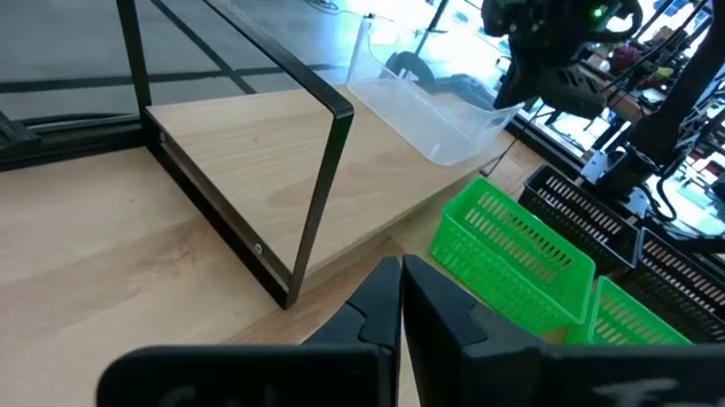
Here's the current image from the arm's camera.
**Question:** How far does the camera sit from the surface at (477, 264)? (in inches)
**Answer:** Around 13.7 in

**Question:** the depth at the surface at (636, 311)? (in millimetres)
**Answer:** Around 364 mm

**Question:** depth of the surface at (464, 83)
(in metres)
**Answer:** Around 0.507 m

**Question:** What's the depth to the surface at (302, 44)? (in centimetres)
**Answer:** Around 280.5 cm

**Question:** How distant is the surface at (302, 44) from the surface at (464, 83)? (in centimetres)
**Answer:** Around 259.0 cm

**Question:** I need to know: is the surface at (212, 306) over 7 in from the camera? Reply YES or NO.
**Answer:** YES

